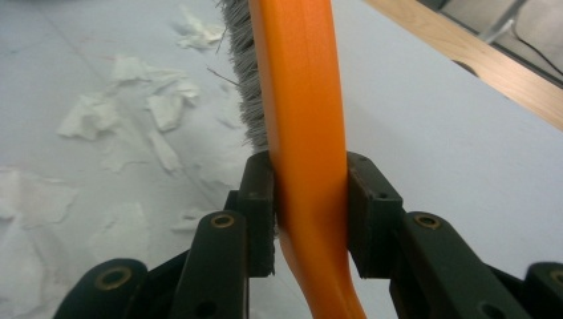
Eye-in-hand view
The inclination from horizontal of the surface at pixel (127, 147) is 5°.
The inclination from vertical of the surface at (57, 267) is 89°.
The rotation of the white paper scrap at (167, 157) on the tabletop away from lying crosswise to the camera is 56°.
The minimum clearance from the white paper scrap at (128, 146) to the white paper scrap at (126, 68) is 0.048 m.
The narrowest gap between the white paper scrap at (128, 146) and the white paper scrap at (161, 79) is 0.035 m.
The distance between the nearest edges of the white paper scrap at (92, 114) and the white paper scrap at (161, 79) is 0.031 m.
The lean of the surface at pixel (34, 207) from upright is 90°.
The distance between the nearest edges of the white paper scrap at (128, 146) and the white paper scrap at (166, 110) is 0.014 m.
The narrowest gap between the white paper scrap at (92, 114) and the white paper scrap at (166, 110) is 0.024 m.
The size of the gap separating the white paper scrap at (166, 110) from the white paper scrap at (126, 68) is 0.026 m.
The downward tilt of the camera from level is 61°.
